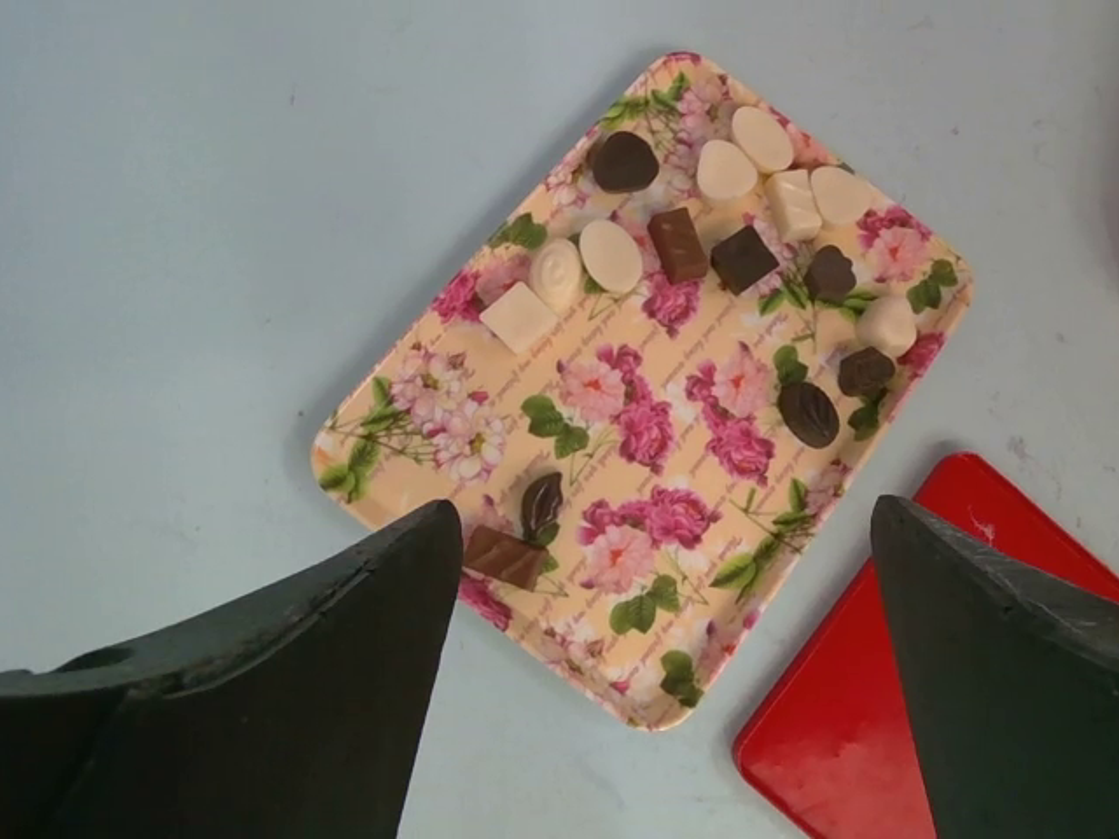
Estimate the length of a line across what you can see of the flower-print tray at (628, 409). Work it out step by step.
Physical span ≈ 21.5 cm
Edge pixels: (480, 248), (825, 514)
Apparent span = √((825 - 480)² + (514 - 248)²) = 436 px
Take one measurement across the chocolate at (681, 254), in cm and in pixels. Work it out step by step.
Physical span ≈ 3.5 cm
Edge pixels: (665, 213), (691, 278)
Apparent span = √((691 - 665)² + (278 - 213)²) = 70 px
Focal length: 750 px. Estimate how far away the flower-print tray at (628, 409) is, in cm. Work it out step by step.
Distance = focal length × physical span / apparent span = 750 × 21.5 / 436 = 37.0 cm
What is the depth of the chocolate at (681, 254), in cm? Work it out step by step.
Distance = focal length × physical span / apparent span = 750 × 3.5 / 70 = 37.5 cm
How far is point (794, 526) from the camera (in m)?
0.374
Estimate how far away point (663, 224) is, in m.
0.380
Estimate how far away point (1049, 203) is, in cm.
43.9
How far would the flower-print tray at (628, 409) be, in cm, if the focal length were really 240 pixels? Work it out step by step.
Distance = focal length × physical span / apparent span = 240 × 21.5 / 436 = 11.8 cm
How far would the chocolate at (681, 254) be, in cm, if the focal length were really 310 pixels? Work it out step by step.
Distance = focal length × physical span / apparent span = 310 × 3.5 / 70 = 15.5 cm
